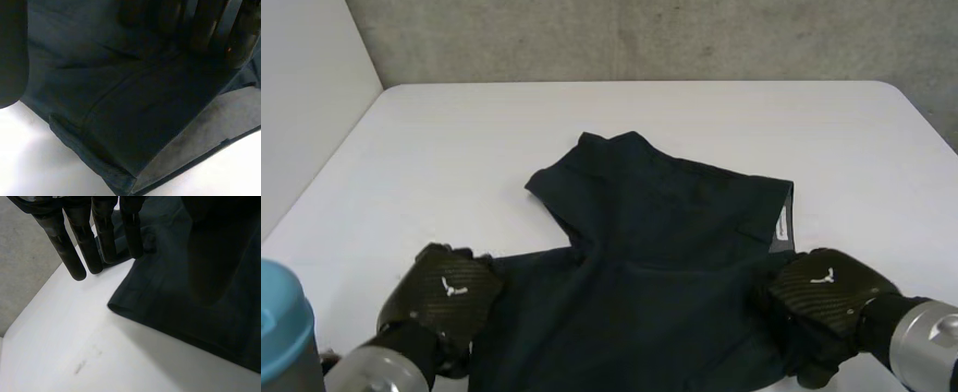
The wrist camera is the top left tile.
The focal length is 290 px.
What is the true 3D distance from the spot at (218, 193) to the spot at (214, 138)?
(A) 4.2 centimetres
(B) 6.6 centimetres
A
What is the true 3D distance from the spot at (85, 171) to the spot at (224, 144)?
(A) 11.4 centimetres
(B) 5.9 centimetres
A
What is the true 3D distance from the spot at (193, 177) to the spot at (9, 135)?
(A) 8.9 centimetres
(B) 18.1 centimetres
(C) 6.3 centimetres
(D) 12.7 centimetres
D
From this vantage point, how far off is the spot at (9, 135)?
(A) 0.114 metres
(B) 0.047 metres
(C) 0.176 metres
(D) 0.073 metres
C
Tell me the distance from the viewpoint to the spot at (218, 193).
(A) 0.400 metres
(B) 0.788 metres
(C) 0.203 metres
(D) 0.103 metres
C
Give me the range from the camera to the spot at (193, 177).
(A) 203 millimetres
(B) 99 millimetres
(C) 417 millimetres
A
